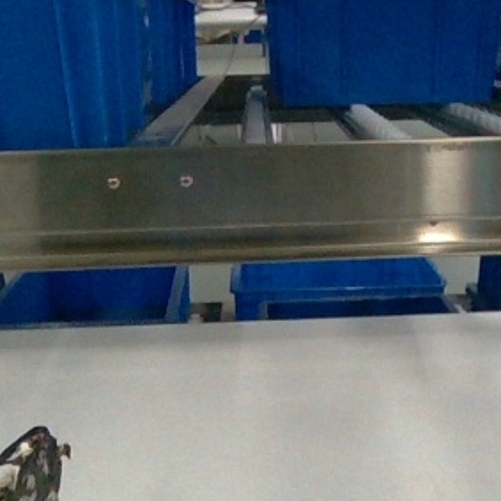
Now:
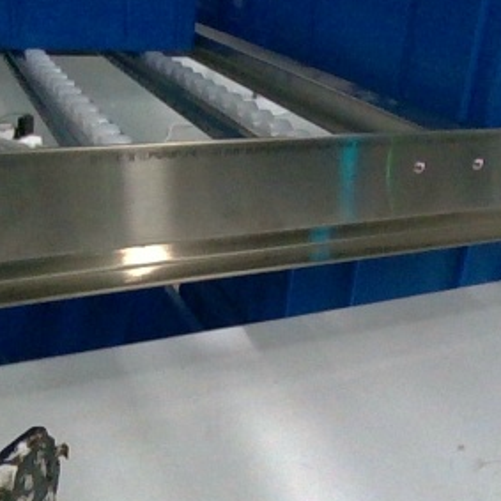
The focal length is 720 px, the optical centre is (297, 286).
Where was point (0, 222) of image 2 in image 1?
[331, 195]
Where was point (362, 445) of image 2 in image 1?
out of view
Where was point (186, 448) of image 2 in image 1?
[459, 388]
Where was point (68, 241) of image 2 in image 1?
[377, 213]
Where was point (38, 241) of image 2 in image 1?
[356, 212]
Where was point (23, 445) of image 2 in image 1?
on the gripper
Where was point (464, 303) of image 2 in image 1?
out of view
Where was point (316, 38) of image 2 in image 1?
out of view
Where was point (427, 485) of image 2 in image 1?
out of view
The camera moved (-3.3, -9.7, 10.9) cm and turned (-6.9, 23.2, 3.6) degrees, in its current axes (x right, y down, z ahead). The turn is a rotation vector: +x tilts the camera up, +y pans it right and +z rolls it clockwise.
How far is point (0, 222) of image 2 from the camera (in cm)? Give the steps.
In image 1: (331, 195)
Lens distortion: small
Corrected for the turn = (331, 195) rotated by (6.9, -23.2, -3.6) degrees = (15, 102)
Parallax in y = 102 - 222 = -120 px
Pixels from centre = 102 - 286 = -184 px
Depth = (focal length * move down - pixels from centre * move ahead) / parallax = (720 * (-9.7) - (-184) * 10.9) / (-120) = (-6984 - (-2005.6)) / (-120) = -4978.4 / (-120) = 41.5 cm
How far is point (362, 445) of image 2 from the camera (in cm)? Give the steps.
In image 1: out of view, so can't triangulate
Depth ≈ 50.2 cm
